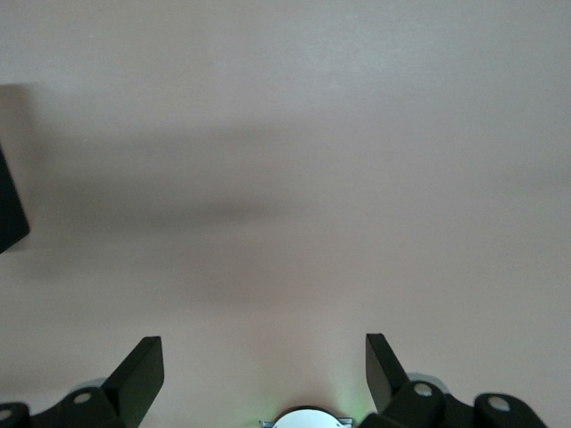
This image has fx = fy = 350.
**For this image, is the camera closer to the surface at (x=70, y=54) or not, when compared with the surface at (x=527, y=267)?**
Yes

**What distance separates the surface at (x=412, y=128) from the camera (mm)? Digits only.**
494

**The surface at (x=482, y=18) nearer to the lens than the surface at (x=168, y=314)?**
Yes

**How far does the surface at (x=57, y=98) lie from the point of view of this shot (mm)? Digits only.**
486

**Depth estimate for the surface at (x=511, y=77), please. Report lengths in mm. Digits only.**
467

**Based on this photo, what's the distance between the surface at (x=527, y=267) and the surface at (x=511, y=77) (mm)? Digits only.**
306

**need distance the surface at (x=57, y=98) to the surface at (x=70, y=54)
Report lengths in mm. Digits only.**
65

